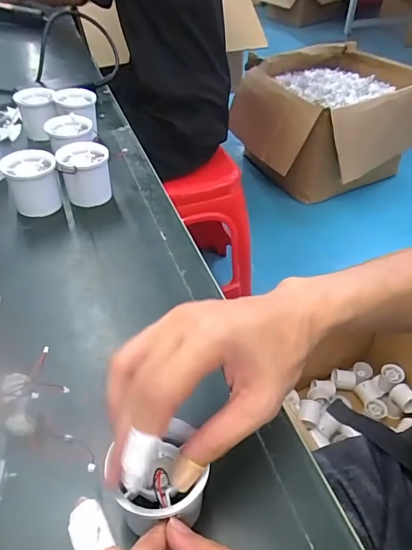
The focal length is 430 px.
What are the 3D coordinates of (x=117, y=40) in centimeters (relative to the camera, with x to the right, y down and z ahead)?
(-19.4, -51.3, 99.9)

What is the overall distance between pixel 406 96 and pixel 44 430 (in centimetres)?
188.7

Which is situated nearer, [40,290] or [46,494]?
[46,494]

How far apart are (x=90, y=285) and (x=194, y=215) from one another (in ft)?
2.35

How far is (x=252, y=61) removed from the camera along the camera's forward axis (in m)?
2.01

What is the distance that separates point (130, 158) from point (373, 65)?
1996 millimetres

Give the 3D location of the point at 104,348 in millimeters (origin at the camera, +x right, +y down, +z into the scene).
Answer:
(-82, 59, 341)

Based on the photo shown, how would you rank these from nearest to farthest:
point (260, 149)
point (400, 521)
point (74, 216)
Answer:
point (400, 521) < point (74, 216) < point (260, 149)

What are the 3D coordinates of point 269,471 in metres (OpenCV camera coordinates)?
(0.043, 0.131, 0.275)

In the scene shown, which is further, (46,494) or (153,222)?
(153,222)

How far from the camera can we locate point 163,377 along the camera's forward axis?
7.81 inches

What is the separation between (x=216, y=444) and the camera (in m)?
0.22

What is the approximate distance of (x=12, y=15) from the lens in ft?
3.38

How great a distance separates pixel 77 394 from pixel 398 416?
39.53 inches

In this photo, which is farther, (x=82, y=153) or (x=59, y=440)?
(x=82, y=153)

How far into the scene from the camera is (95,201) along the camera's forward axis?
515mm

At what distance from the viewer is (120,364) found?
0.23 meters

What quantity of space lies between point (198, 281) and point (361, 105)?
4.696 feet

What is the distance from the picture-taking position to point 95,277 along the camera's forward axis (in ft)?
1.35

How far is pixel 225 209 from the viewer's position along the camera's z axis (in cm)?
113.3

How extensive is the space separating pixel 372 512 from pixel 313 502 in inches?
6.18

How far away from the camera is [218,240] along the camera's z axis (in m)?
1.51

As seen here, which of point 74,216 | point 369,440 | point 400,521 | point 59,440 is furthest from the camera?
point 74,216
